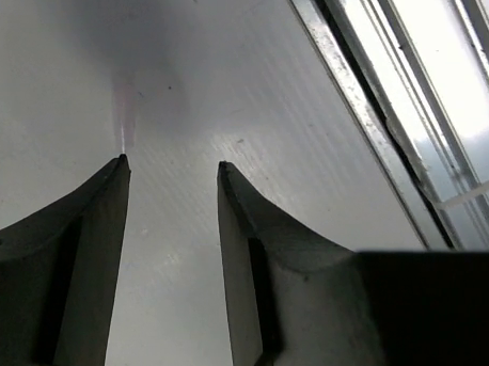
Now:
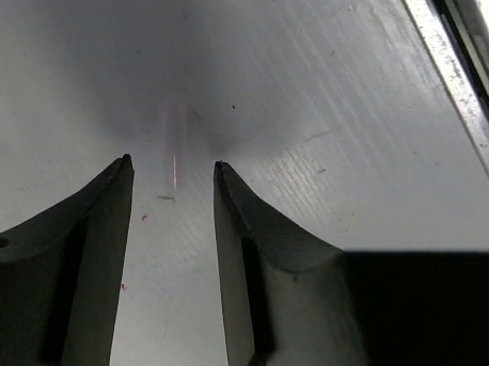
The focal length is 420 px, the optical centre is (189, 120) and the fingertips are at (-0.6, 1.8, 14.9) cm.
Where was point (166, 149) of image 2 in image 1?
[115, 123]
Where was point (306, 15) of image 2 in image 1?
[222, 16]
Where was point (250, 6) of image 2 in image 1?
[179, 9]
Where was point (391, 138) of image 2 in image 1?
[294, 115]
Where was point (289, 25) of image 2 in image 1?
[209, 23]
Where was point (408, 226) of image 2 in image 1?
[313, 189]
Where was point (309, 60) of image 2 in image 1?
[225, 51]
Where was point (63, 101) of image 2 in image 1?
[35, 83]
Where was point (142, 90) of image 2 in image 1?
[97, 74]
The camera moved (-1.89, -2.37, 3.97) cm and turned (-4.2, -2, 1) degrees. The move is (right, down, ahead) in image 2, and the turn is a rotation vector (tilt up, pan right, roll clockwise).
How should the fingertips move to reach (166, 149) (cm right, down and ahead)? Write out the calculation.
Same point in image 1: (115, 123)
Lens distortion: small
Corrected for the turn = (115, 123) rotated by (4.2, 2, -1) degrees = (130, 93)
Disparity in y = 93 − 149 = -56 px
Pixels from centre = 93 − 120 = -27 px
Depth = (focal length × move down − pixels from centre × move ahead) ÷ disparity = (420 × (-2.37) − (-27) × 3.97) ÷ (-56) = (-995.4 − (-107.19)) ÷ (-56) = -888.21 ÷ (-56) = 15.9 cm
Right of the camera = (x − centre x) × depth ÷ focal length = (166 − 189) × 15.9 ÷ 420 = -0.9 cm
Down from the camera = (y − centre y) × depth ÷ focal length = (149 − 120) × 15.9 ÷ 420 = 1.1 cm
From the fingertips = (right, down, depth) − fingertips = (-0.9, 1.1, 15.9) − (-0.6, 1.8, 14.9) = (-0.3, -0.7, 1.0) cm
Between the fingers? maybe
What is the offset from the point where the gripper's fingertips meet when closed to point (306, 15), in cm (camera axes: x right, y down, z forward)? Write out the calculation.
Same point in image 1: (222, 16)
Lens distortion: small
Corrected for the turn = (222, 16) rotated by (4.2, 2, -1) degrees = (236, -18)
Disparity in x = 236 − 306 = -70 px
Pixels from centre = 236 − 189 = 47 px
Depth = (focal length × move right − pixels from centre × move ahead) ÷ disparity = (420 × (-1.89) − 47 × 3.97) ÷ (-70) = (-793.8 − 186.59) ÷ (-70) = -980.39 ÷ (-70) = 14.0 cm
Right of the camera = (x − centre x) × depth ÷ focal length = (306 − 189) × 14.0 ÷ 420 = 3.9 cm
Down from the camera = (y − centre y) × depth ÷ focal length = (15 − 120) × 14.0 ÷ 420 = -3.5 cm
From the fingertips = (right, down, depth) − fingertips = (3.9, -3.5, 14.0) − (-0.6, 1.8, 14.9) = (4.5, -5.3, -0.9) cm
Between the fingers? no
